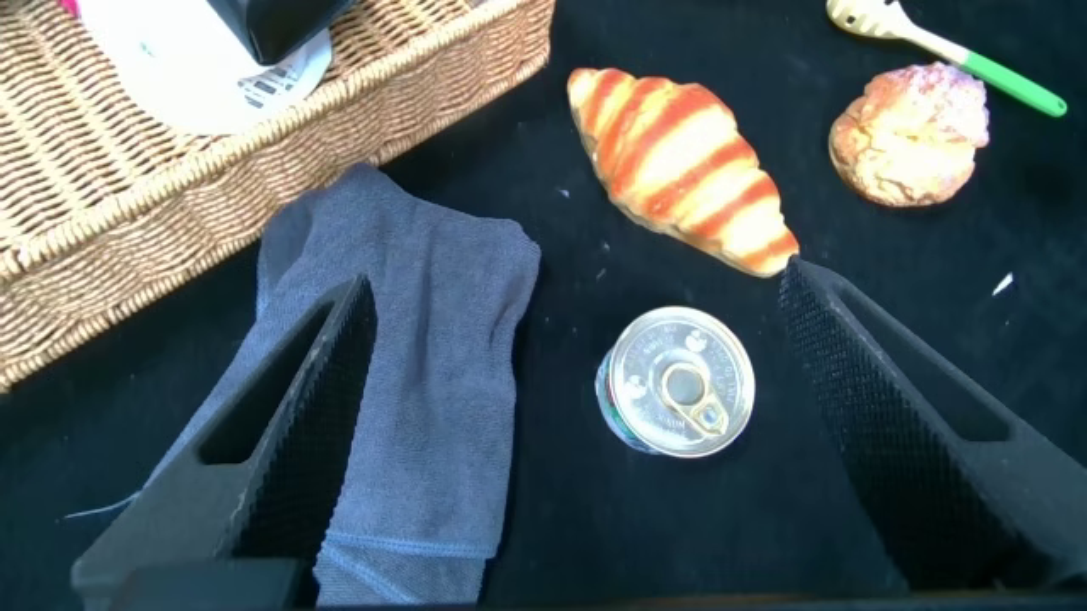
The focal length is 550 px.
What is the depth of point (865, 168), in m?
0.311
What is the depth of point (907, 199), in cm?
31.3
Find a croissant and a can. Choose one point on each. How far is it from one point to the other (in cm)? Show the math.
Croissant: at (688, 185), depth ≈ 27.4 cm
Can: at (673, 374), depth ≈ 24.2 cm
Gap across the image ≈ 9.2 cm
Depth gap = 27.4 - 24.2 = 3.2 cm
Distance = √(gap across the image² + depth gap²) = √(9.2² + 3.2²) = 9.7 cm
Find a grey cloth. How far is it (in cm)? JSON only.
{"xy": [447, 263], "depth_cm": 26.3}
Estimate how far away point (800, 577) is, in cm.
25.4
